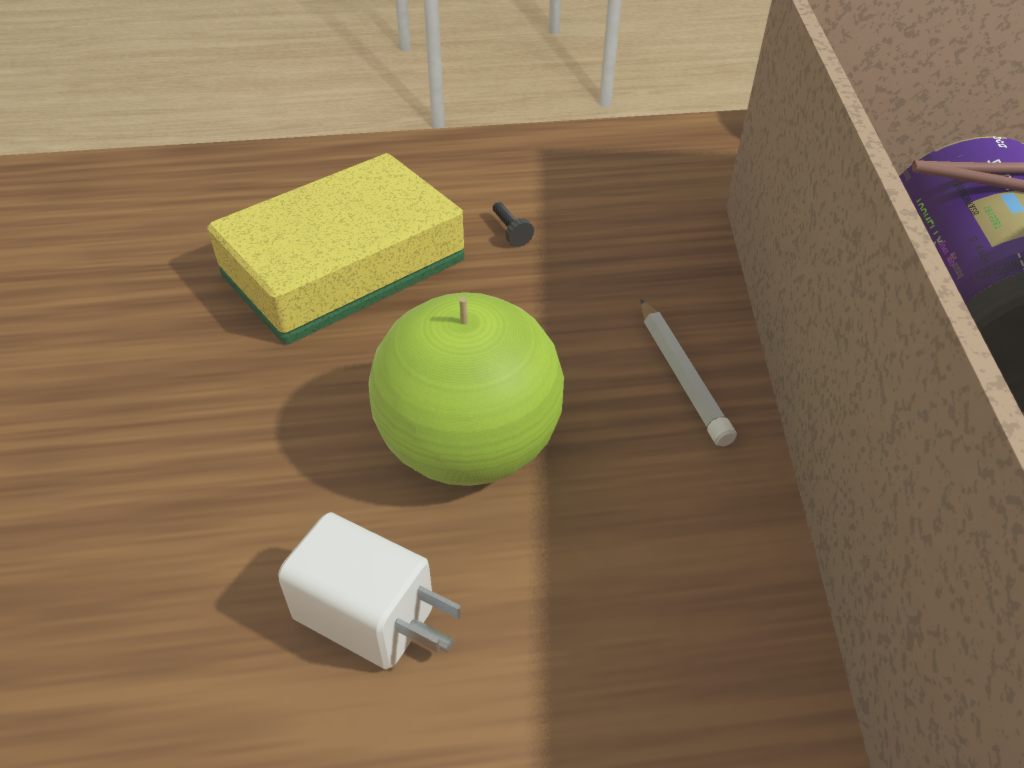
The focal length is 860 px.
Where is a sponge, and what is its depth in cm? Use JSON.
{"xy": [337, 245], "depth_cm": 38.0}
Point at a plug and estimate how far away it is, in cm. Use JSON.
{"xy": [363, 591], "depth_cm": 25.9}
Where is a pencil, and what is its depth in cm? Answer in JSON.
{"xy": [689, 378], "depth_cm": 35.5}
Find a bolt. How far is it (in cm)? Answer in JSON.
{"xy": [515, 229], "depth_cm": 42.0}
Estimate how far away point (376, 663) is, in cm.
27.2
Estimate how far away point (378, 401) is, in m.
0.30
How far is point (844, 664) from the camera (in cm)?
27.8
